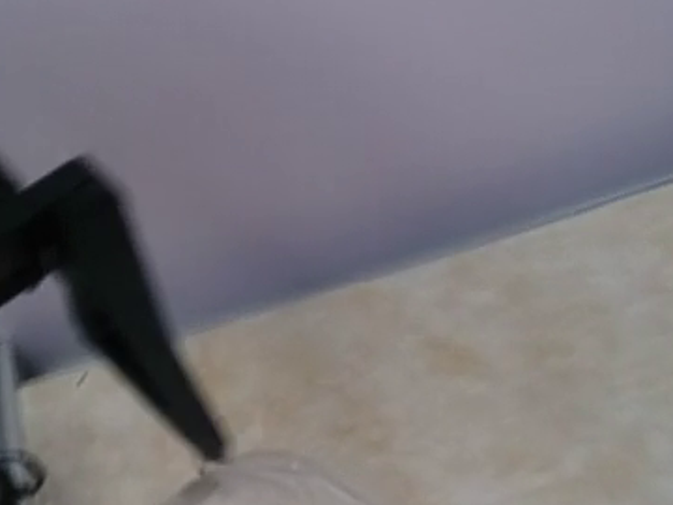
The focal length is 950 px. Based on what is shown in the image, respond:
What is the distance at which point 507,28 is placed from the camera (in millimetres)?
668

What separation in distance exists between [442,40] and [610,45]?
148 mm

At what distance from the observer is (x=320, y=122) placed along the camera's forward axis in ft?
2.198

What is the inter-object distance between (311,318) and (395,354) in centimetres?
7.1

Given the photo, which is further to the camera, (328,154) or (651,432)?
(328,154)

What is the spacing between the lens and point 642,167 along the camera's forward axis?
812mm

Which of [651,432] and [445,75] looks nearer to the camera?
[651,432]

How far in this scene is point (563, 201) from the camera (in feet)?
2.644

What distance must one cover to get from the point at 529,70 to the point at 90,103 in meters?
0.324

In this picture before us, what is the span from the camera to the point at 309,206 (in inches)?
28.27

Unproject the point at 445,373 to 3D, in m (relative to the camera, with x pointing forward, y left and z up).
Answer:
(0.654, -0.075, -0.083)

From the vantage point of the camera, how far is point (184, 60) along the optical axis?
60.2 centimetres

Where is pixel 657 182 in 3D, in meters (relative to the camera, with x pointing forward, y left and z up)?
(0.792, -0.274, 0.058)

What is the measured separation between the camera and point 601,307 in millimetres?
680

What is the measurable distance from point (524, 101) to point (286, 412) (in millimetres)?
295

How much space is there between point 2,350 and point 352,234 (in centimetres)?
28.6

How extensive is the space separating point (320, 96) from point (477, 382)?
0.224m

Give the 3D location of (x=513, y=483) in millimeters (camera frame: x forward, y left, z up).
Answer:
(587, -110, -144)

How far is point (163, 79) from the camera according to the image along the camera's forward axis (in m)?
0.606

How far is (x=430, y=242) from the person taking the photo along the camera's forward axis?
2.577 ft
